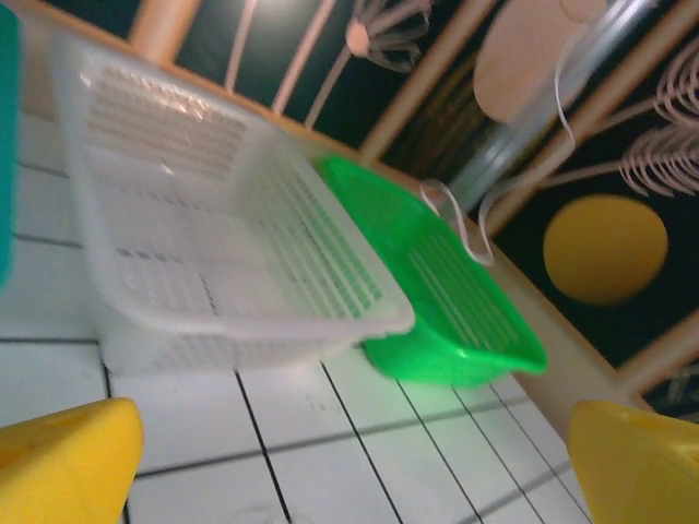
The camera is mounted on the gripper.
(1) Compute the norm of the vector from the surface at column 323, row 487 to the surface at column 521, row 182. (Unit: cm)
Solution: 66.9 centimetres
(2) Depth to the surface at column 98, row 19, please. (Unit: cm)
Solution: 42.0 centimetres
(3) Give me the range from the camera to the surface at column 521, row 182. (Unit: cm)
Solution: 80.2 centimetres
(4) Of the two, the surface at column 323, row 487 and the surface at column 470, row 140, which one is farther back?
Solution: the surface at column 470, row 140
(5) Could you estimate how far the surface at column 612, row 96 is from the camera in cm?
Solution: 71.0 centimetres
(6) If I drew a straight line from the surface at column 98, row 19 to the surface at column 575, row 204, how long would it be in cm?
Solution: 71.7 centimetres
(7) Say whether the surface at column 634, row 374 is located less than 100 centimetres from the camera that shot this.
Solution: yes
